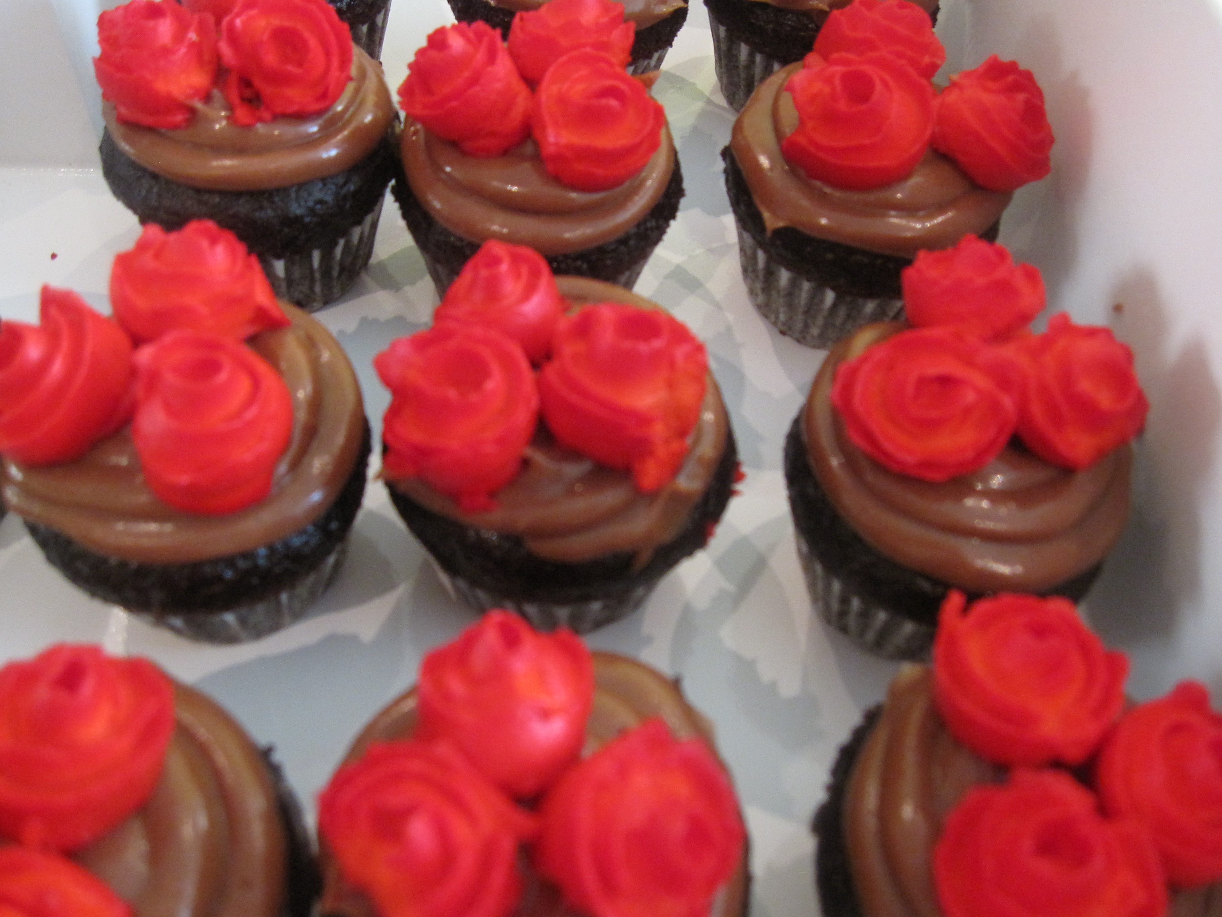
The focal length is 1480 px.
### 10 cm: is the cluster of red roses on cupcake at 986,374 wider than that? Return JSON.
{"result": false}

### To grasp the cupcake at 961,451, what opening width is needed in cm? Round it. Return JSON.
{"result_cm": 7}

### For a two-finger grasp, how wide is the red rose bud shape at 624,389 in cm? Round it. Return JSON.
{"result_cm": 3}

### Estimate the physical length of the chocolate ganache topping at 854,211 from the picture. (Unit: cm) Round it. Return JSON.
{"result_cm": 6}

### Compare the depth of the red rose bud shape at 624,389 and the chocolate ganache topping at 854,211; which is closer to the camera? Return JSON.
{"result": "red rose bud shape"}

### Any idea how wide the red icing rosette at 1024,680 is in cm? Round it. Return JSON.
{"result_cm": 3}

